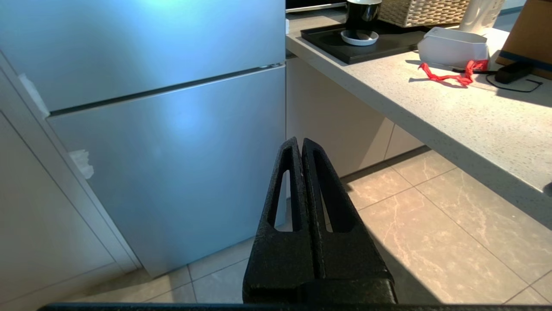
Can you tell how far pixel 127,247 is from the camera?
42.6 inches.
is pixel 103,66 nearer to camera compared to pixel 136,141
Yes.
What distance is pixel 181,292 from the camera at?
43.3 inches.
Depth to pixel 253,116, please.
34.8 inches.
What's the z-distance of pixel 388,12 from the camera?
33.7 inches.
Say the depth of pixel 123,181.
32.1 inches.
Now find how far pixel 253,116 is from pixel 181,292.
30.0 inches.
